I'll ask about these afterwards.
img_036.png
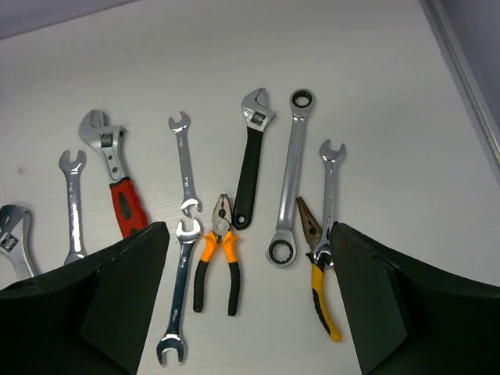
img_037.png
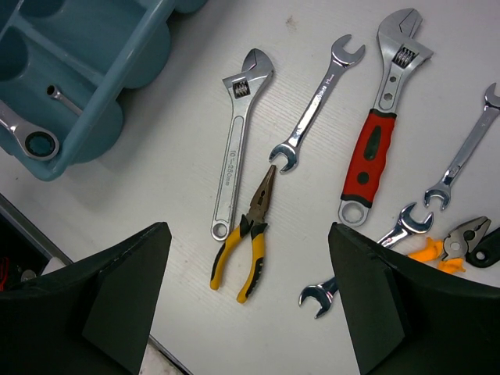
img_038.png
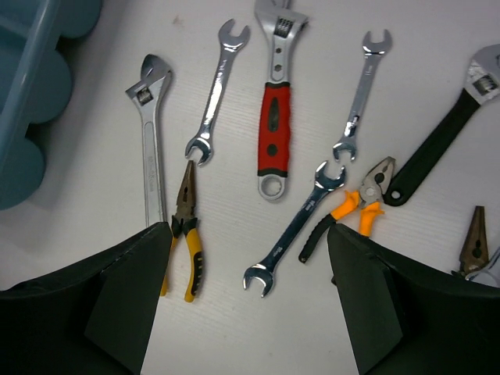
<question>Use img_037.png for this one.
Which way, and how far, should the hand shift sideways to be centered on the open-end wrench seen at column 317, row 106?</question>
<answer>The horizontal offset in the image from the tool tip to the open-end wrench seen at column 317, row 106 is 8.1cm right.</answer>
